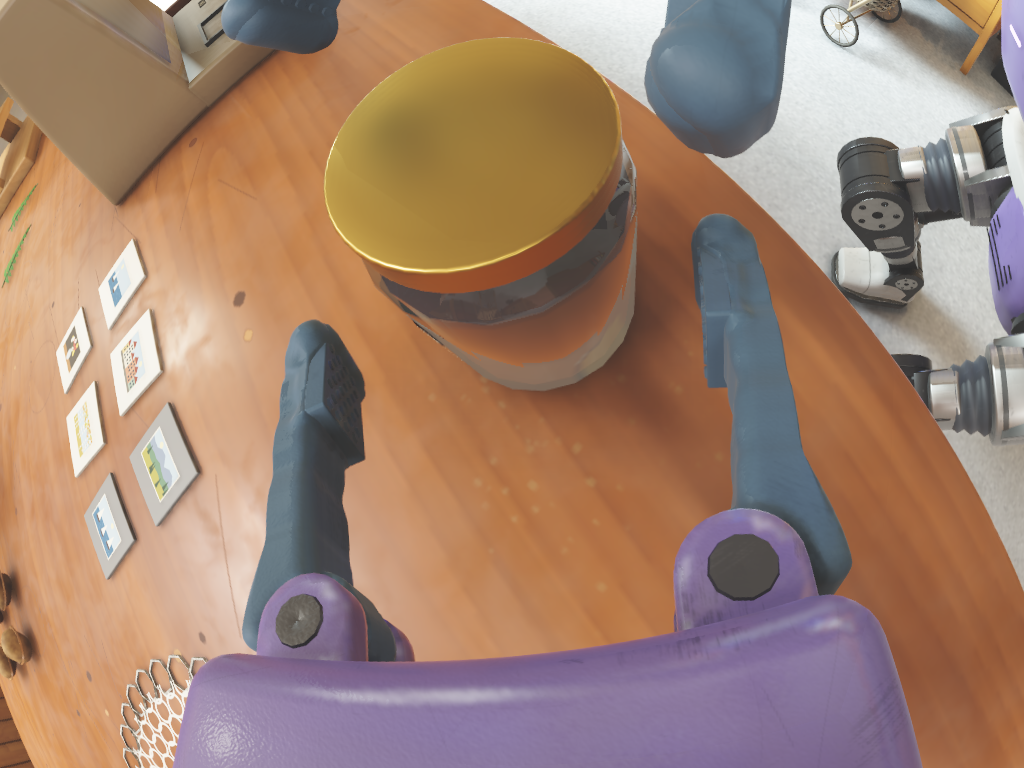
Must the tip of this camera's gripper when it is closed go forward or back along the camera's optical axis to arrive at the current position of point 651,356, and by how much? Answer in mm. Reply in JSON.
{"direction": "forward", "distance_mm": 40}

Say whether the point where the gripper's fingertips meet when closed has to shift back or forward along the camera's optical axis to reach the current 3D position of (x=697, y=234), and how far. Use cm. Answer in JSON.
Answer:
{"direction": "back", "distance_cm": 2.4}

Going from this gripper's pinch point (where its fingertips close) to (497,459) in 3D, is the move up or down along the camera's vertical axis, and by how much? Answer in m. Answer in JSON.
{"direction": "down", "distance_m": 0.050}

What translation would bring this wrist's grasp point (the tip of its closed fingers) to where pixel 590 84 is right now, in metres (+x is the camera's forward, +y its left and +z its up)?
(-0.046, -0.016, 0.041)

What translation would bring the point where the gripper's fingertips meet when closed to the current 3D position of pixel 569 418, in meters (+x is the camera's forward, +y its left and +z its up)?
(0.042, -0.021, -0.035)

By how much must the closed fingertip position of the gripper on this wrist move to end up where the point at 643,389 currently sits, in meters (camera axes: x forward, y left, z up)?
(0.038, -0.048, -0.024)

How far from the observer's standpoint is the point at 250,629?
2.64 inches

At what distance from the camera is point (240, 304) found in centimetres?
22.5

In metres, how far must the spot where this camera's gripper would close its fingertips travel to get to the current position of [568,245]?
0.05

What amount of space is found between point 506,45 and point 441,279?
6.2 centimetres

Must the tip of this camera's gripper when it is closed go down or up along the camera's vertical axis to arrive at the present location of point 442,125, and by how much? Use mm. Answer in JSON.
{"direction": "up", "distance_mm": 34}

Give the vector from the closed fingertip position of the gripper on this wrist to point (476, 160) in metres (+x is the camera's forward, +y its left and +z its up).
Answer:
(-0.044, 0.007, 0.022)

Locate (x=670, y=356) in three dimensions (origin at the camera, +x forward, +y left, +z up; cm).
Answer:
(17.2, -5.8, 1.0)

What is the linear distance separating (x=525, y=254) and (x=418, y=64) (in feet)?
0.21

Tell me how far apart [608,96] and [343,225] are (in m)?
0.06

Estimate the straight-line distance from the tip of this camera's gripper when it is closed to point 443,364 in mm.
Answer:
65

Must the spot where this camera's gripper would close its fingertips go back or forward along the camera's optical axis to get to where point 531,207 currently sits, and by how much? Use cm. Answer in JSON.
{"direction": "back", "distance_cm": 4.9}

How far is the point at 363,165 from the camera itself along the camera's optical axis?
0.316ft

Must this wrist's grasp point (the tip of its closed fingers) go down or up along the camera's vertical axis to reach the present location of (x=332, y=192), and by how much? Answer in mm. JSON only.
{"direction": "up", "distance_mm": 20}

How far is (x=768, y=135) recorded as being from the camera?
3.137ft
